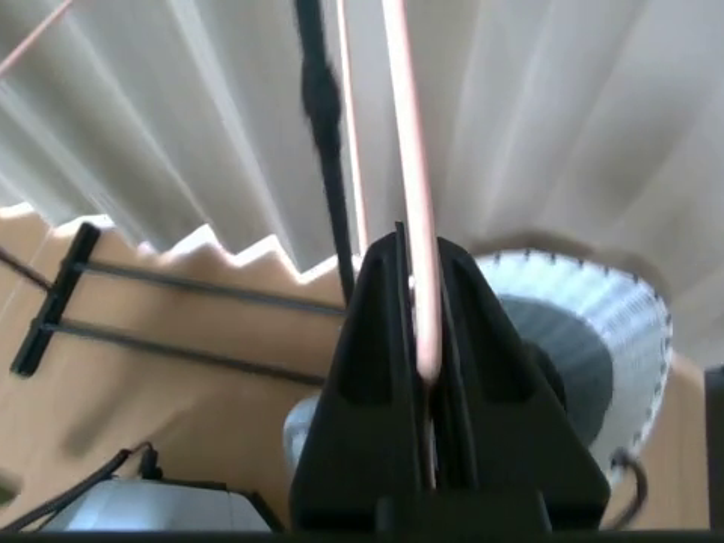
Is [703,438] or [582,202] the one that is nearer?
[582,202]

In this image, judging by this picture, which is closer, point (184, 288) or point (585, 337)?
point (585, 337)

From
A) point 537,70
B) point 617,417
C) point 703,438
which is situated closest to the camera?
point 537,70

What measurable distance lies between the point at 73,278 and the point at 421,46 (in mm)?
1012

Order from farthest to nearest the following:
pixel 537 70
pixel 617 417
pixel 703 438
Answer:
1. pixel 703 438
2. pixel 617 417
3. pixel 537 70

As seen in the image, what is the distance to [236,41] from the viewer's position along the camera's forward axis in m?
0.625

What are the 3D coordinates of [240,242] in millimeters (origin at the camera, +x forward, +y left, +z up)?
(1162, 281, 68)

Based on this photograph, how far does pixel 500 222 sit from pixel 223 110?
46.4cm

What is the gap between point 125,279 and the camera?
1183mm

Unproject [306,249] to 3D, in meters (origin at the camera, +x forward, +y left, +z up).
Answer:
(1.126, 0.123, 0.049)

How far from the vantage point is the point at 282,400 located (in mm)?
1079

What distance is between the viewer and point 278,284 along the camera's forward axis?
117.2 centimetres

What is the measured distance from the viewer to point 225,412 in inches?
42.20

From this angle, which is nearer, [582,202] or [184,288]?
[582,202]

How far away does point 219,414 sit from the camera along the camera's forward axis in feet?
3.514

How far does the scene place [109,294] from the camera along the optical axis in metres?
1.170

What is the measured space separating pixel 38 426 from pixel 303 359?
1.913 feet

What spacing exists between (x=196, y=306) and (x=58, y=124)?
47.7 centimetres

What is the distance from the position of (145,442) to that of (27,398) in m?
0.289

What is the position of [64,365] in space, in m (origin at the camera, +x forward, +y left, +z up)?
(1.115, 0.664, -0.211)

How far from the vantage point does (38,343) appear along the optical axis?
1.130m

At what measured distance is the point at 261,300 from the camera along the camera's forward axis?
3.800ft

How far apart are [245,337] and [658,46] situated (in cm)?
93.7
